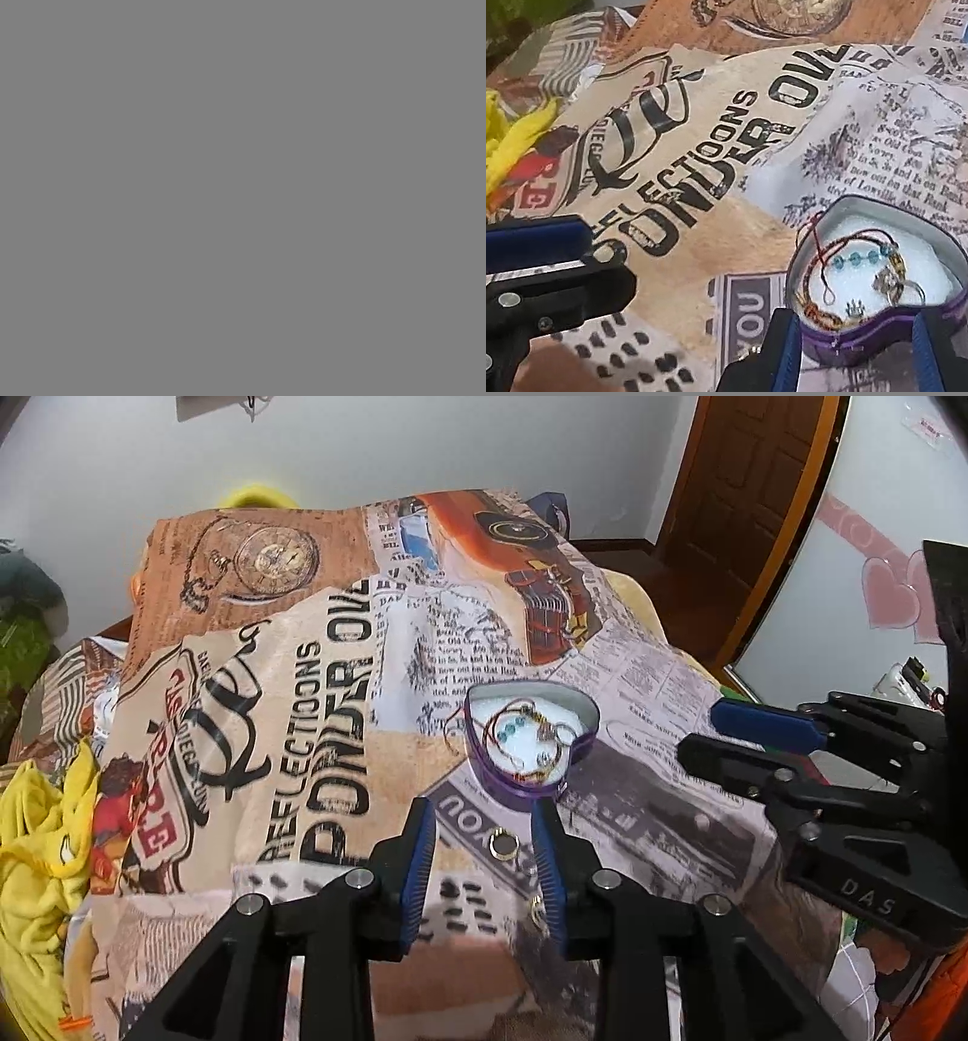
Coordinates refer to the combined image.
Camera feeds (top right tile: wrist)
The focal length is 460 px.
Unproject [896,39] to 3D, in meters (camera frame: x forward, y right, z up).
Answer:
(0.497, 0.191, 0.187)

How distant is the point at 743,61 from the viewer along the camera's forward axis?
40.8 cm

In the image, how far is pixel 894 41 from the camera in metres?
0.50

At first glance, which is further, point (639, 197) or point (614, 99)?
point (614, 99)

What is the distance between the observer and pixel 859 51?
0.38m

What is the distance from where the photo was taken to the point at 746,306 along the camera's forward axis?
0.901ft

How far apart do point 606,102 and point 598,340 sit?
0.39 meters

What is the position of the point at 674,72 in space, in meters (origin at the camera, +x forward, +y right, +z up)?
(0.518, -0.065, 0.139)

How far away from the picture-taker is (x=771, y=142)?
351mm

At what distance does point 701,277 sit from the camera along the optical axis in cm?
28.5

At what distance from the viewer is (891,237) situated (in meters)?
0.26

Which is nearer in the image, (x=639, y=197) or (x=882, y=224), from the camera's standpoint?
(x=882, y=224)

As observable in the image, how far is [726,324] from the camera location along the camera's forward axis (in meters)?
0.27

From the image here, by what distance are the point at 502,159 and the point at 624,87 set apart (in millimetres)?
188

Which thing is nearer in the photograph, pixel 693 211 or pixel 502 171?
pixel 693 211

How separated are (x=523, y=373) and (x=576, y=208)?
14.9 centimetres

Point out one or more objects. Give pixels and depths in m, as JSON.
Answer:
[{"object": "purple heart-shaped tin", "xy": [850, 344], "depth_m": 0.215}]

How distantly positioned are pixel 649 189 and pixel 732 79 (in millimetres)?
131
